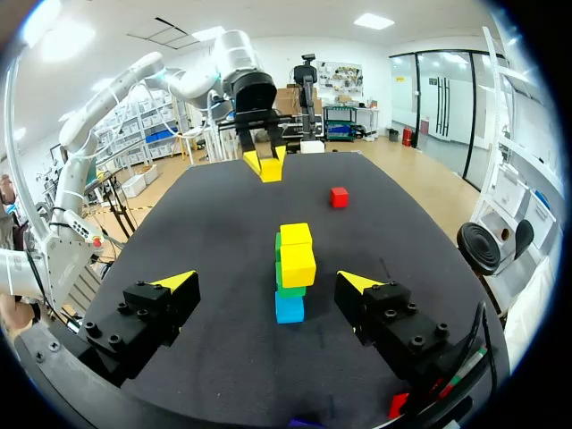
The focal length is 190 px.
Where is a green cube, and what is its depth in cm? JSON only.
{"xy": [287, 292], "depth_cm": 18.6}
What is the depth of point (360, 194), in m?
0.414
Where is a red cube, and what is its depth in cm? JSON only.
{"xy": [338, 196], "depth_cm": 36.7}
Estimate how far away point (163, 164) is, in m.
3.523
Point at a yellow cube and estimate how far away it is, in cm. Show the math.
Pixel: (297, 256)
Endpoints: (282, 266), (315, 263)
Span in the image = √((315 − 282)² + (266 − 263)²) = 33 px
Physical span ≈ 2.9 cm
Distance from the camera = focal length × physical span / span in the image = 190 × 2.9 / 33 = 16.7 cm
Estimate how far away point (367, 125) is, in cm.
384.3
